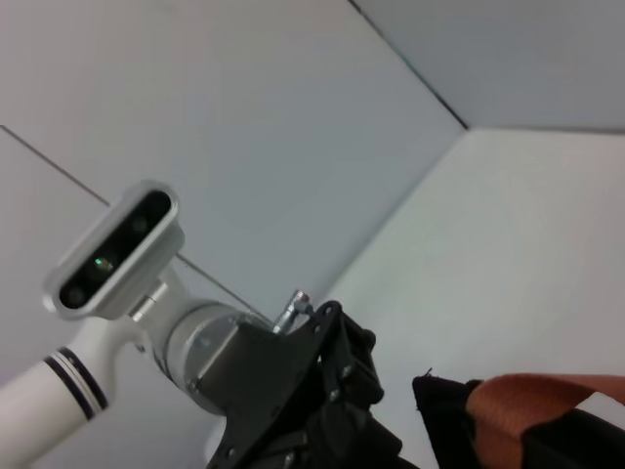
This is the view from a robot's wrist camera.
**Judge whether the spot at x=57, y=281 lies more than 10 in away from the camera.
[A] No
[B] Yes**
B

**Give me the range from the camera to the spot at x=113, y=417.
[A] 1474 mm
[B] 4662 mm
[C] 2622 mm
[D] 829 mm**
D

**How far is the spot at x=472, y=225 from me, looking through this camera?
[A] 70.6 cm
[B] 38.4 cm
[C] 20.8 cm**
A

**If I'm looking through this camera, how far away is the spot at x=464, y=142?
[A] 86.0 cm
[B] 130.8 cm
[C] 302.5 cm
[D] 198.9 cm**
A

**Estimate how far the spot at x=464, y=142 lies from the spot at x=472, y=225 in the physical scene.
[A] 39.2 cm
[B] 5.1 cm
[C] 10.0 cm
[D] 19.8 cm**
D

